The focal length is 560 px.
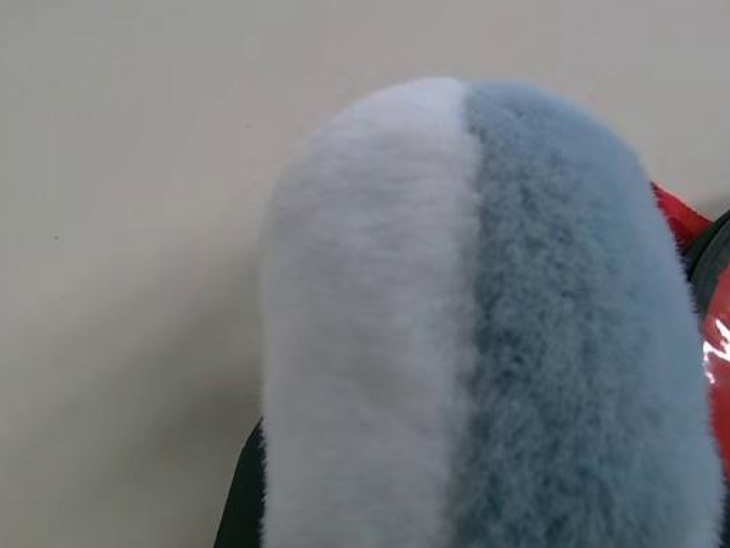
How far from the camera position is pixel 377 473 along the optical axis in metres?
0.063

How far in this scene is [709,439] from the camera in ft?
0.216

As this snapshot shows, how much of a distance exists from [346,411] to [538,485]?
23mm

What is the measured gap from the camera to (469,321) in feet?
0.205

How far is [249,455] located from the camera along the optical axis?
8.4cm

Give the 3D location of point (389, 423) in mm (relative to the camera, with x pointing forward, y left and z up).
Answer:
(63, -3, -17)

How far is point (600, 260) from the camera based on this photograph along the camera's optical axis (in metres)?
0.063

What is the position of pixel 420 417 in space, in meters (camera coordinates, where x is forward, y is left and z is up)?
(0.062, -0.006, -0.016)

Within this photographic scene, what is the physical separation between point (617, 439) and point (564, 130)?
0.125ft

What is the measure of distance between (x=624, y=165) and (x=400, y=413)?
0.147ft

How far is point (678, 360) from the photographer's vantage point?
0.211 ft

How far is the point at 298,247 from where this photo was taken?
75 millimetres

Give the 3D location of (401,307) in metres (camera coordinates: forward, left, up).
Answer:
(0.064, -0.004, -0.004)

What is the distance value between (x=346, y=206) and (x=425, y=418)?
2.8 centimetres

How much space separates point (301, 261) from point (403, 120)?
0.023 meters

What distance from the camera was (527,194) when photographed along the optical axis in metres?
0.065

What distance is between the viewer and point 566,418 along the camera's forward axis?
0.197 feet

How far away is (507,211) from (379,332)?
0.067 ft
